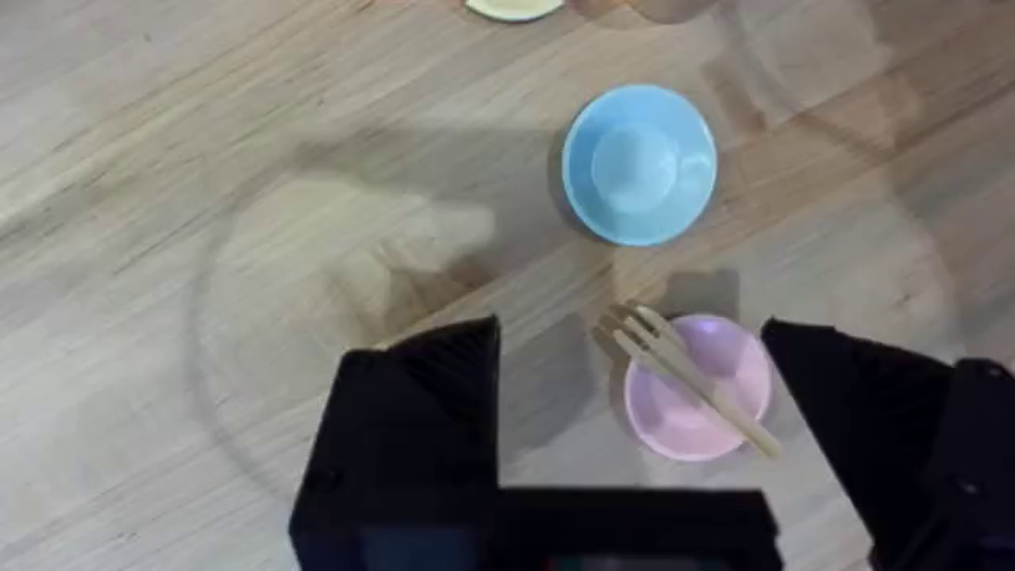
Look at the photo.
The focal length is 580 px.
In camera coordinates, the light blue plate located at (x=639, y=145) has a depth of 29.6 centimetres.
The distance from the camera to the pink plate located at (x=682, y=429) is 31.3 centimetres.
To fit around the light blue plate located at (x=639, y=145), the fingers should spread 7.9 centimetres.
